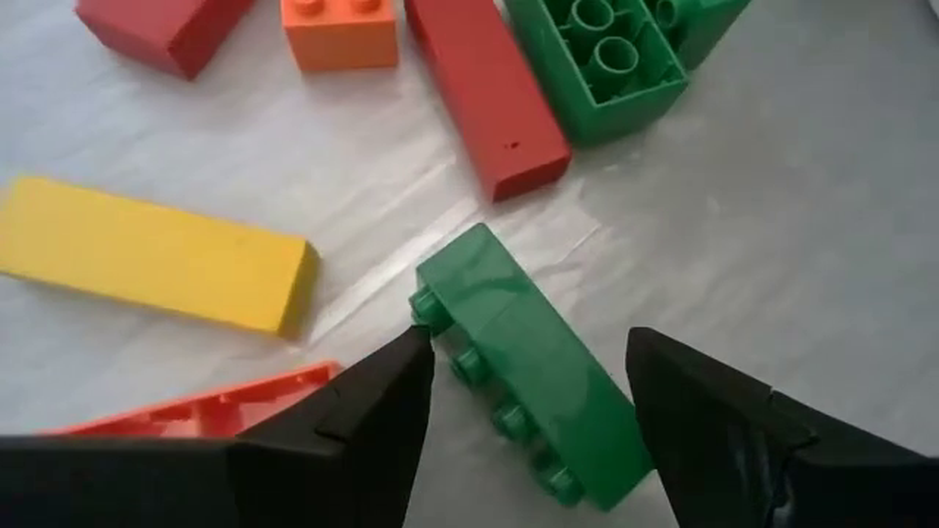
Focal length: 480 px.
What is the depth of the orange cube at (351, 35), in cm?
14.0
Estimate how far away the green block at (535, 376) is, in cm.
10.0
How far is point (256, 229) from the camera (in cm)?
12.1
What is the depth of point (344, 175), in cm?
14.4
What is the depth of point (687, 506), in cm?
8.0
